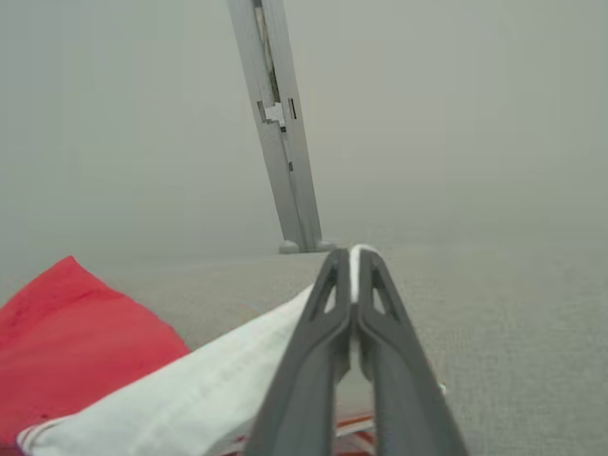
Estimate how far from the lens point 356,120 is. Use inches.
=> 25.7
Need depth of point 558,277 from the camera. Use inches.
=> 12.9
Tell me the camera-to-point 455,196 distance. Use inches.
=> 26.5
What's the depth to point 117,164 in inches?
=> 29.7
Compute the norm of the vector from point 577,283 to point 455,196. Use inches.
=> 14.6
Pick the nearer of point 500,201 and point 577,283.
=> point 577,283
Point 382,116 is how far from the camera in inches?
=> 25.3
